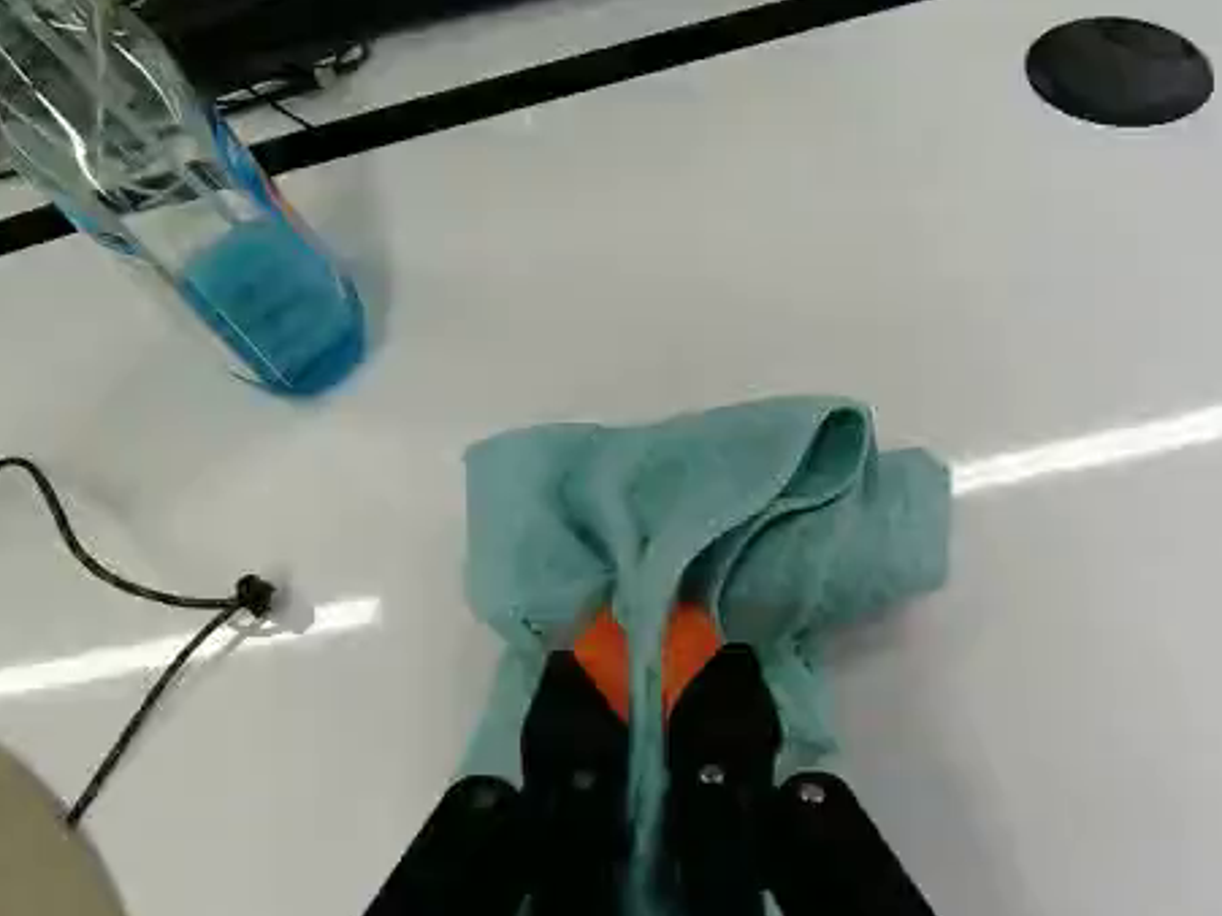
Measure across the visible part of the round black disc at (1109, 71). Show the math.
True span ≈ 9.3 cm
Edges: (1025, 71), (1212, 71)
Span in pixels = 1212 - 1025 = 187 px
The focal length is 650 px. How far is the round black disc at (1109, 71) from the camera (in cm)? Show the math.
Depth = focal length × true span / span in pixels = 650 × 9.3 / 187 = 32.3 cm
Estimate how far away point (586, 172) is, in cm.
35.2
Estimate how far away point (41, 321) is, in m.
0.36
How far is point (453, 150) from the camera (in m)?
0.38
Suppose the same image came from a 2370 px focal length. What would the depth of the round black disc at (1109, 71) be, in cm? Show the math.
Depth = focal length × true span / span in pixels = 2370 × 9.3 / 187 = 117.9 cm
